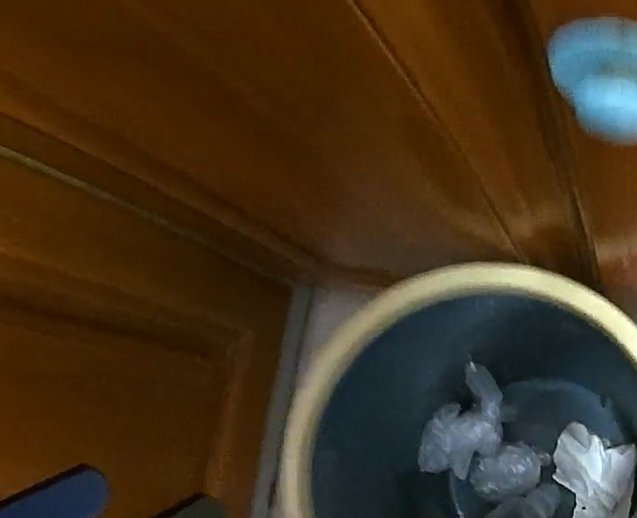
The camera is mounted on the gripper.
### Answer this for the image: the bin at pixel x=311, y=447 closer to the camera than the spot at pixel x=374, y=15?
No.

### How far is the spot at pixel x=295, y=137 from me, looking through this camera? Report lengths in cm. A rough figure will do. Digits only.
25

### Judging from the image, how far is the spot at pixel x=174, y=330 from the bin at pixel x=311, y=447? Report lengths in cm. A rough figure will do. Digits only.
18

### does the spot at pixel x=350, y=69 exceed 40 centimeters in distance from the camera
No.

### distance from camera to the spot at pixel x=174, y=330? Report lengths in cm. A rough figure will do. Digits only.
47

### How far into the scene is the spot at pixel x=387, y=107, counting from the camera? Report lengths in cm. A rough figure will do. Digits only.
20

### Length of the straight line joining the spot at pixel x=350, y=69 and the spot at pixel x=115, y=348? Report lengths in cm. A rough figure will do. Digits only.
31

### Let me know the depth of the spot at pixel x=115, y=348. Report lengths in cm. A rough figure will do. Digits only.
42

